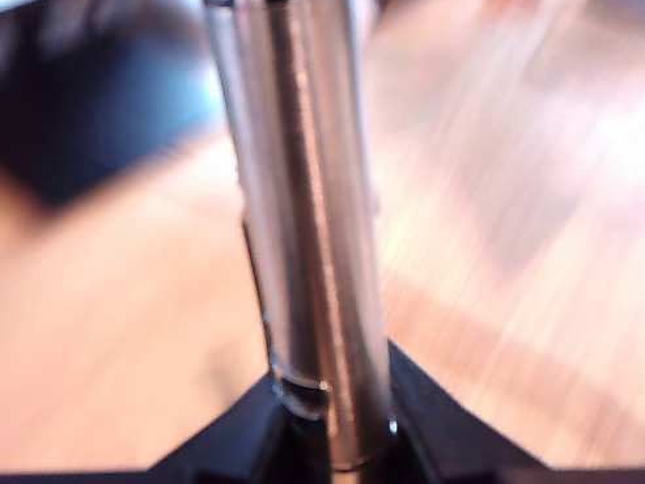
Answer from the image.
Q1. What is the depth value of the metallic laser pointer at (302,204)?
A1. Approximately 2.6 in.

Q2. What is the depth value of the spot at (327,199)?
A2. Approximately 2.6 in.

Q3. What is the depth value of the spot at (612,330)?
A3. Approximately 12.4 in.

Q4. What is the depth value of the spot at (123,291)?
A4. Approximately 13.1 in.

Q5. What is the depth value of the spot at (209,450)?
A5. Approximately 3.3 in.

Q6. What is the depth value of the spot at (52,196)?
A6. Approximately 14.8 in.

